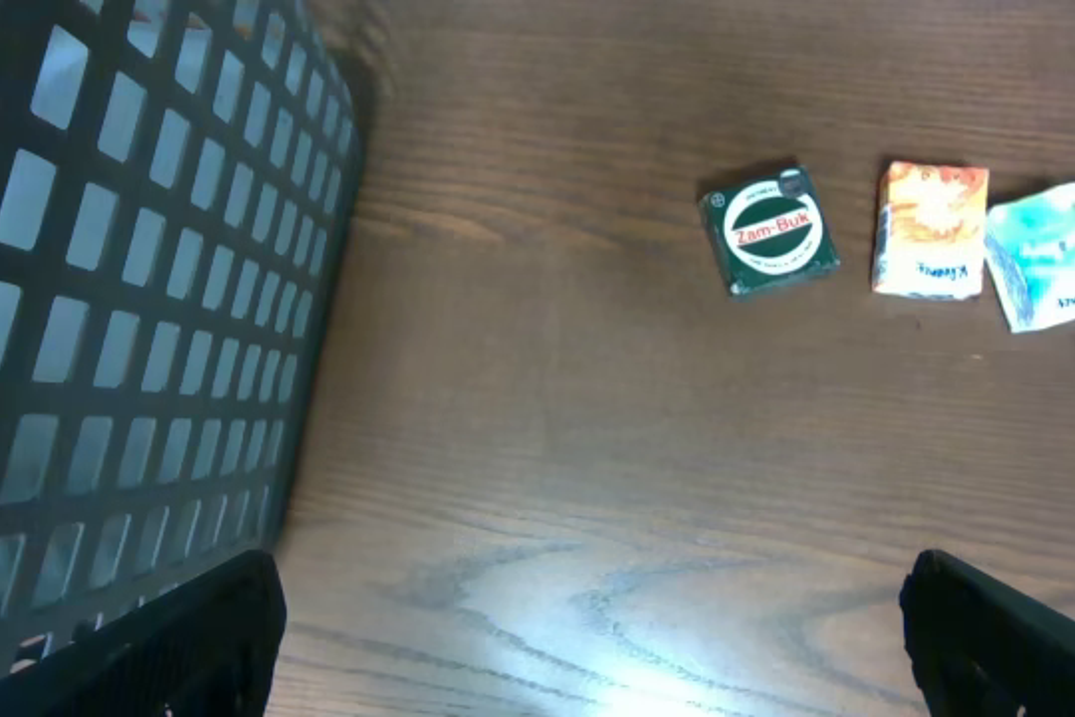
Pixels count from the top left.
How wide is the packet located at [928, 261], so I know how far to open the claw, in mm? 56 millimetres
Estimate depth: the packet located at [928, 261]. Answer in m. 0.361 metres
